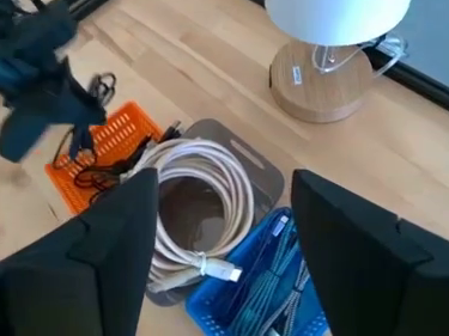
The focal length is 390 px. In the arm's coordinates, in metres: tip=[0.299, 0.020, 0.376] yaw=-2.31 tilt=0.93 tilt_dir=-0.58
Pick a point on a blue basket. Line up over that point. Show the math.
Blue basket: at (213, 301)
Spot straight below the gripper: (270, 310)
Offset right in the picture ≈ -0.062 m
Offset up in the picture ≈ 0.010 m
Picture right, in the arm's axes = (cos(yaw), sin(yaw)) = (cos(-2.31), sin(-2.31)) = (-0.674, -0.739)
Picture up, in the arm's axes = (-sin(yaw), cos(yaw)) = (0.739, -0.674)
Move = offset right * picture right + offset up * picture up = -0.062 * (-0.674, -0.739) + 0.010 * (0.739, -0.674) = (0.049, 0.039) m
Goal = tip + move = (0.299, 0.020) + (0.049, 0.039) = (0.348, 0.059) m
Length of the move = sqrt(0.049^2 + 0.039^2) = 0.063 m
Lined up to begin with (within 0.02 m)? 0.063 >= 0.02, so no
